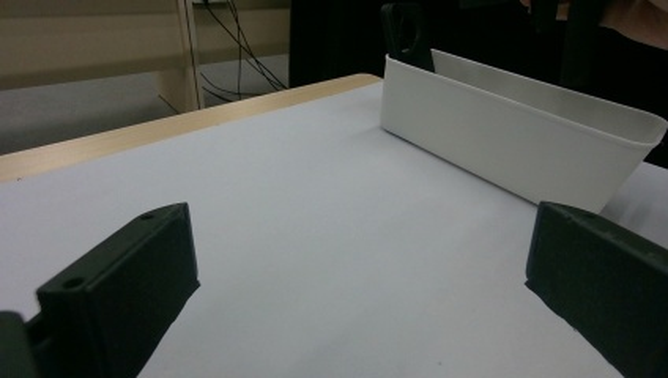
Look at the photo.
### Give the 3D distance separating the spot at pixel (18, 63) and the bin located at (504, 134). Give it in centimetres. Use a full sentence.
distance from the spot at pixel (18, 63) to the bin located at (504, 134) is roughly 159 cm

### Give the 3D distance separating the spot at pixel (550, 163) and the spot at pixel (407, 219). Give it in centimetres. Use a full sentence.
distance from the spot at pixel (550, 163) to the spot at pixel (407, 219) is roughly 15 cm

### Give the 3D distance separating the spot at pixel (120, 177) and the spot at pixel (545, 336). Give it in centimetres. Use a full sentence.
distance from the spot at pixel (120, 177) to the spot at pixel (545, 336) is roughly 39 cm

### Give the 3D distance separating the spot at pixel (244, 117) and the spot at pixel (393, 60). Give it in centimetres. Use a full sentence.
distance from the spot at pixel (244, 117) to the spot at pixel (393, 60) is roughly 23 cm

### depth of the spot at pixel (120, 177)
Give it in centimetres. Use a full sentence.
The camera's distance to the spot at pixel (120, 177) comes out to 33 cm.

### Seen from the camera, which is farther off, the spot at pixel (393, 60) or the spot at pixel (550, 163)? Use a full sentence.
Depth comparison of the spot at pixel (393, 60) and the spot at pixel (550, 163): the farther is the spot at pixel (393, 60).

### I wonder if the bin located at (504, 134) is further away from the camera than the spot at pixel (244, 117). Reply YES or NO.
NO

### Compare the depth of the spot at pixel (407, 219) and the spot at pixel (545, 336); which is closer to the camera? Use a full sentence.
In this photo, of the spot at pixel (407, 219) and the spot at pixel (545, 336), the one closer to the camera is the spot at pixel (545, 336).

